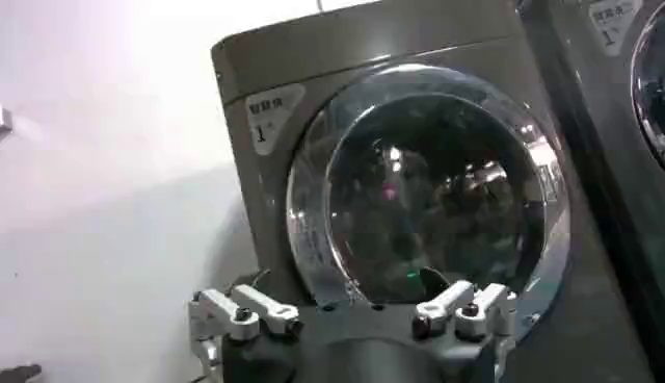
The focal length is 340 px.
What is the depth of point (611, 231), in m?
0.717
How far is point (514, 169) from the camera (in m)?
0.680
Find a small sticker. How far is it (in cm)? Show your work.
Position in the image: (271, 105)
Endpoints: (246, 99), (284, 122)
Apparent span = √((284 − 246)² + (122 − 99)²) = 44 px
Real span ≈ 8.5 cm
Depth = focal length × real span / apparent span = 340 × 8.5 / 44 = 65.7 cm
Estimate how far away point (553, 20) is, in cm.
78.7
